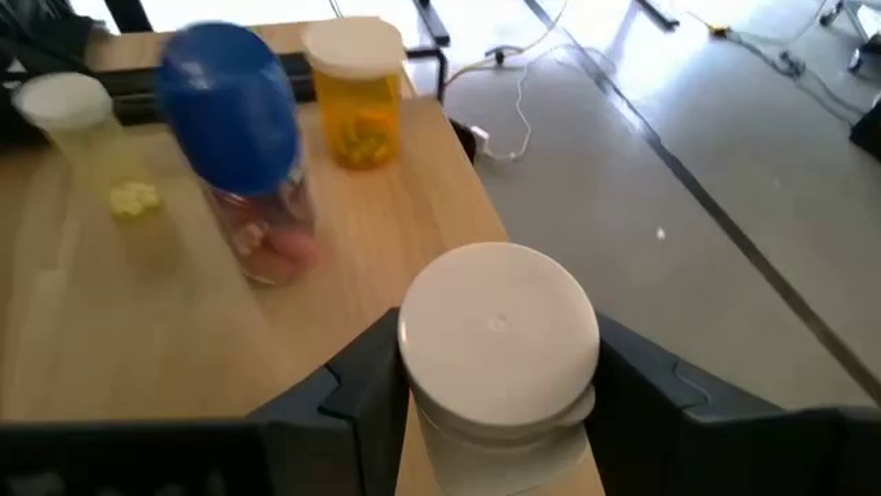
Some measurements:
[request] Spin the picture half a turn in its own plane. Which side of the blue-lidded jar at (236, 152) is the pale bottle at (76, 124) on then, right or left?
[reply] Right
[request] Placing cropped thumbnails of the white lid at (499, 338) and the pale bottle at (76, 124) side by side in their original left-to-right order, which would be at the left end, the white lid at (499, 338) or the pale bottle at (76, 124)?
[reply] The pale bottle
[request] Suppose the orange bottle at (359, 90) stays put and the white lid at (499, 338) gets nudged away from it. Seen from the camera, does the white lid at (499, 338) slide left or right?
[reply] Right
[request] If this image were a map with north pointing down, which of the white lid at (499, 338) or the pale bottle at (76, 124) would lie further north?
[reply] The white lid
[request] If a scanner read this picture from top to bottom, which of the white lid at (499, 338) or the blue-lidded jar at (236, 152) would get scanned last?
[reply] The white lid
